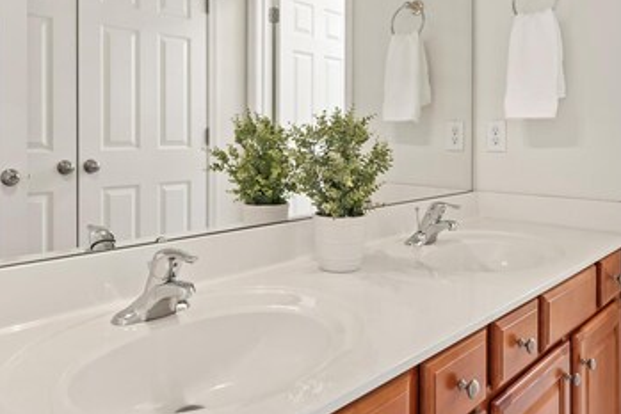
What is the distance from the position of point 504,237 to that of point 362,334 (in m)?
0.99

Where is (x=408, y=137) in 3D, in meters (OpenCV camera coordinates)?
(0.33, -0.23, 1.79)

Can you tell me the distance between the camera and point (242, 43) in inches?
48.5

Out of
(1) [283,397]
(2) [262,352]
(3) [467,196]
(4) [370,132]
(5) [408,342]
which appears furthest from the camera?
(3) [467,196]

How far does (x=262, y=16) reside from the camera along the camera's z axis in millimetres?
1270

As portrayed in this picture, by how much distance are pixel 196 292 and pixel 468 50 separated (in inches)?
56.4

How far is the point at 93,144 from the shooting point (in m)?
1.03

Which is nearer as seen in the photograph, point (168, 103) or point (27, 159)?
point (27, 159)

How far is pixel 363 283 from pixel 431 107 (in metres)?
0.94

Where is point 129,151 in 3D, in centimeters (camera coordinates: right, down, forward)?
(-36, -11, 108)

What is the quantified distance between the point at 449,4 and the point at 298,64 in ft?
2.72

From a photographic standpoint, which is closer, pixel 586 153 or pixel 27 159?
pixel 27 159

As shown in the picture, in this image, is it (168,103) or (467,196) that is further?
(467,196)

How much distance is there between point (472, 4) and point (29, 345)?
1818mm

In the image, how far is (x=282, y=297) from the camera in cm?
106

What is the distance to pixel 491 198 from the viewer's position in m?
2.00

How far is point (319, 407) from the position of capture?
25.8 inches

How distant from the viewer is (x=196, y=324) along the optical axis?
954 mm

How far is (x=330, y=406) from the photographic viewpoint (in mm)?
671

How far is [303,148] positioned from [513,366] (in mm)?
636

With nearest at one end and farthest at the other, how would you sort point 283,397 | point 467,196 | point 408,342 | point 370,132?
point 283,397 → point 408,342 → point 370,132 → point 467,196

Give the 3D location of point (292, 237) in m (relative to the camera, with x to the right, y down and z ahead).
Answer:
(-0.04, 0.07, 1.34)

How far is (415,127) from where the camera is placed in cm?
182
